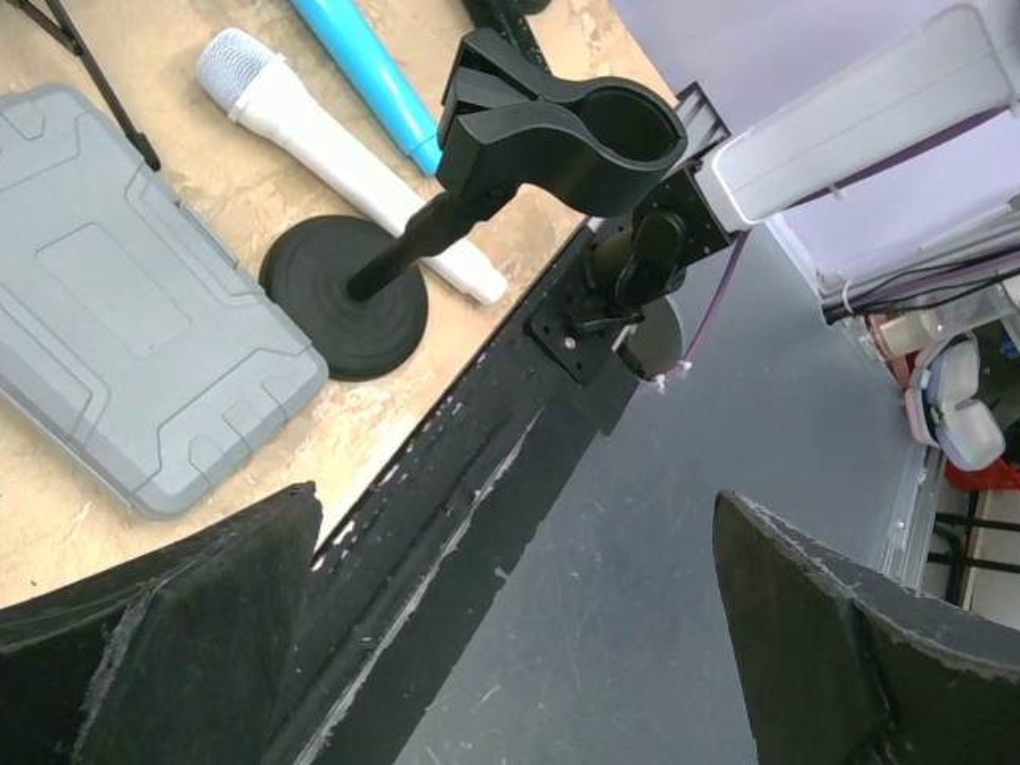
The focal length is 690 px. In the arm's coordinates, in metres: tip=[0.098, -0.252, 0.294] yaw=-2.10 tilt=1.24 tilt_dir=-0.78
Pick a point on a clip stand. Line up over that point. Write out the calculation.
Clip stand: pixel (584, 139)
Spot straight below the gripper: (226, 564)
Offset right in the picture ≈ 0.057 m
Offset up in the picture ≈ 0.148 m
Picture right, in the arm's axes = (cos(yaw), sin(yaw)) = (cos(-2.10), sin(-2.10)) = (-0.505, -0.863)
Picture up, in the arm's axes = (-sin(yaw), cos(yaw)) = (0.863, -0.505)
Move = offset right × picture right + offset up × picture up = 0.057 × (-0.505, -0.863) + 0.148 × (0.863, -0.505) = (0.099, -0.124) m
Goal = tip + move = (0.098, -0.252) + (0.099, -0.124) = (0.197, -0.376) m
Distance to move = √(0.099² + (-0.124)²) = 0.159 m
Lined up before moving (within 0.02 m)? 0.159 ≥ 0.02, so no
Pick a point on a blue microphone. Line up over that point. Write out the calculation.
Blue microphone: pixel (391, 102)
Spot straight below the gripper: (226, 564)
Offset right in the picture ≈ 0.057 m
Offset up in the picture ≈ 0.309 m
Picture right, in the arm's axes = (cos(yaw), sin(yaw)) = (cos(-2.10), sin(-2.10)) = (-0.505, -0.863)
Picture up, in the arm's axes = (-sin(yaw), cos(yaw)) = (0.863, -0.505)
Move = offset right × picture right + offset up × picture up = 0.057 × (-0.505, -0.863) + 0.309 × (0.863, -0.505) = (0.238, -0.205) m
Goal = tip + move = (0.098, -0.252) + (0.238, -0.205) = (0.336, -0.457) m
Distance to move = √(0.238² + (-0.205)²) = 0.314 m
Lined up before moving (within 0.02 m)? 0.314 ≥ 0.02, so no
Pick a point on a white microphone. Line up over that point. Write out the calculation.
White microphone: pixel (246, 75)
Spot straight below the gripper: (226, 564)
Offset right in the picture ≈ -0.037 m (measured in the arm's xy plane; from this camera angle, the point appears right of the landing spot)
Offset up in the picture ≈ 0.269 m
Picture right, in the arm's axes = (cos(yaw), sin(yaw)) = (cos(-2.10), sin(-2.10)) = (-0.505, -0.863)
Picture up, in the arm's axes = (-sin(yaw), cos(yaw)) = (0.863, -0.505)
Move = offset right × picture right + offset up × picture up = -0.037 × (-0.505, -0.863) + 0.269 × (0.863, -0.505) = (0.251, -0.104) m
Goal = tip + move = (0.098, -0.252) + (0.251, -0.104) = (0.349, -0.356) m
Distance to move = √(0.251² + (-0.104)²) = 0.272 m
Lined up before moving (within 0.02 m)? 0.272 ≥ 0.02, so no
